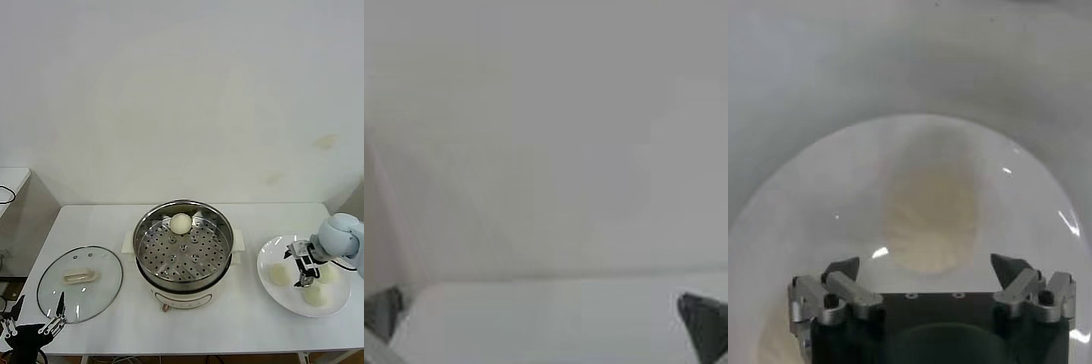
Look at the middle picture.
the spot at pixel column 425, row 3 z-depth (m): 0.729
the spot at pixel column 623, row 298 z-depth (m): 0.717
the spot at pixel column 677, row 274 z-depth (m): 0.755
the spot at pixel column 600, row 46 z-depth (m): 0.722
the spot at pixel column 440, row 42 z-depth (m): 0.737
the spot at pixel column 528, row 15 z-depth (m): 0.722
